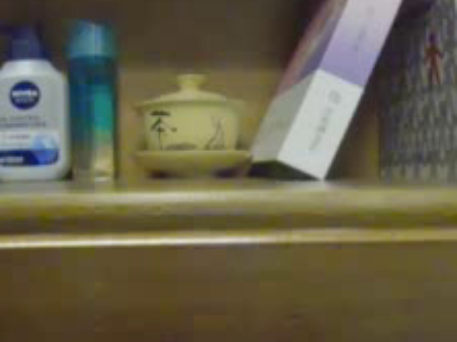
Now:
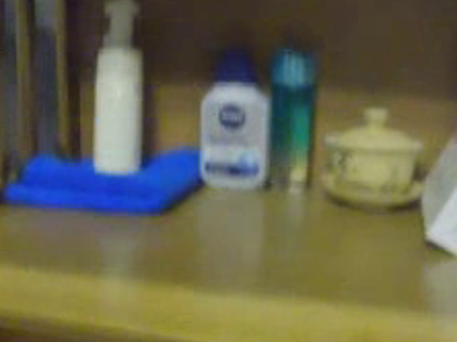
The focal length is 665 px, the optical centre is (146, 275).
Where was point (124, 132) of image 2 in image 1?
out of view
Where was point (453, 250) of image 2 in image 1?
[308, 171]
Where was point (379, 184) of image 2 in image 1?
[203, 140]
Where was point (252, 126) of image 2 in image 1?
[48, 105]
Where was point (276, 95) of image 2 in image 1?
[74, 74]
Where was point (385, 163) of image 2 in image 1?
[208, 116]
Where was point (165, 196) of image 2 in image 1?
out of view
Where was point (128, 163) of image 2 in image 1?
out of view
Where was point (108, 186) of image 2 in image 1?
out of view
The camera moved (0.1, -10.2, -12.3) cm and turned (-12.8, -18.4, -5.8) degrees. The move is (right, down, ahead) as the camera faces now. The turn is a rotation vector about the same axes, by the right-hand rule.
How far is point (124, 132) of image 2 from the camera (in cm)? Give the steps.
Match in image 1: out of view, so can't triangulate
Estimated depth ≈ 59.2 cm
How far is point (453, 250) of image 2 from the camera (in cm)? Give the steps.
Match in image 1: (308, 171)
Lens distortion: too large to triangulate
Estimated depth ≈ 40.9 cm
